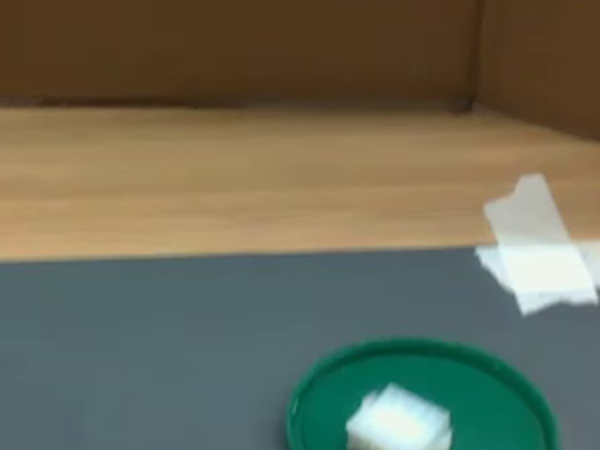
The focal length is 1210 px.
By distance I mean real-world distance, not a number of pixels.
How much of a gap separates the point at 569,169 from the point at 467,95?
0.072 metres

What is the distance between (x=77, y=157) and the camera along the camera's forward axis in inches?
22.20

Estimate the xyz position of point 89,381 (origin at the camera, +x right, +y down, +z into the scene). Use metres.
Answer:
(-0.075, 0.056, 0.430)

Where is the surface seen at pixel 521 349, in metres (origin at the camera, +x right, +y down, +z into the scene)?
(0.079, 0.045, 0.450)

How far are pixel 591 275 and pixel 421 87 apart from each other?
0.506 ft

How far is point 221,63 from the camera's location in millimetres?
598

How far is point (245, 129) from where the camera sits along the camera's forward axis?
0.588 meters

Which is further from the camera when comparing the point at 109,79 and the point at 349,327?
the point at 109,79

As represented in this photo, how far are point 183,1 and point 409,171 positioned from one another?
13.6cm

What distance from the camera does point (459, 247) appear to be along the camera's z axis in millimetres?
505

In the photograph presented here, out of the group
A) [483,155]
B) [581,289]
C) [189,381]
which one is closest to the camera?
[189,381]

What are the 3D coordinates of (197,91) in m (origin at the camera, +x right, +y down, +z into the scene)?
(-0.051, -0.067, 0.606)

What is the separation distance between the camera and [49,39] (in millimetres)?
592

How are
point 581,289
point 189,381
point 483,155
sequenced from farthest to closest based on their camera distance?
point 483,155
point 581,289
point 189,381

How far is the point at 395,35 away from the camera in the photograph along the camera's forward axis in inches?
23.18

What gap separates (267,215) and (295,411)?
0.134m

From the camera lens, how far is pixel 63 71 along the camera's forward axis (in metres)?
0.601

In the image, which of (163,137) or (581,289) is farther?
(163,137)

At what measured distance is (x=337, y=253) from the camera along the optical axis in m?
0.499

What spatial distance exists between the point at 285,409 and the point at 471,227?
0.138 meters

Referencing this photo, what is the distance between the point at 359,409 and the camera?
41.6 centimetres

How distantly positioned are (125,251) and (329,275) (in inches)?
3.37
